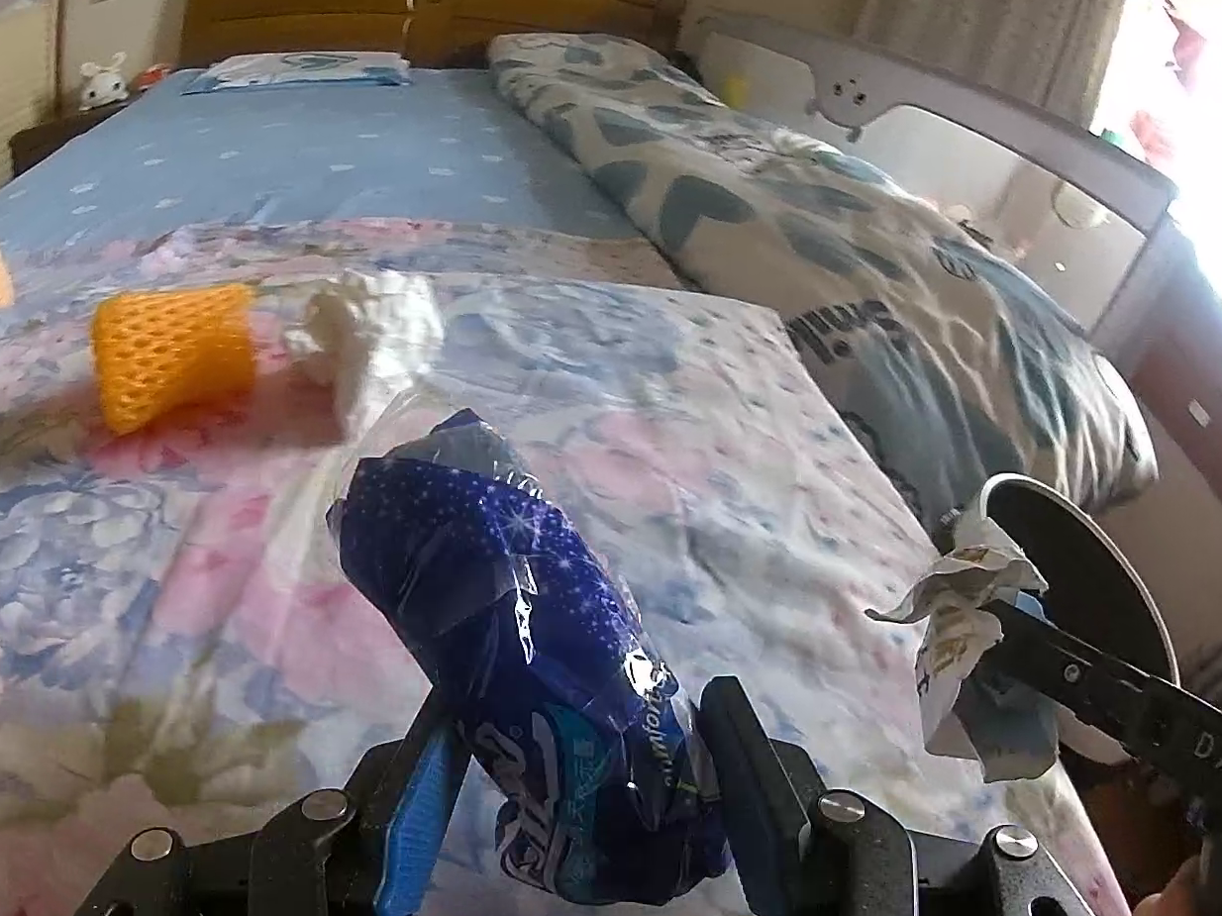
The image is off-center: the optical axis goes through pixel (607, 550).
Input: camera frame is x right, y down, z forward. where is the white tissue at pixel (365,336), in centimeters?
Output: (-8.6, -8.0, 22.5)
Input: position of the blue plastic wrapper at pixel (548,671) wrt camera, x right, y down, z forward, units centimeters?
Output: (-0.6, 2.3, 10.3)
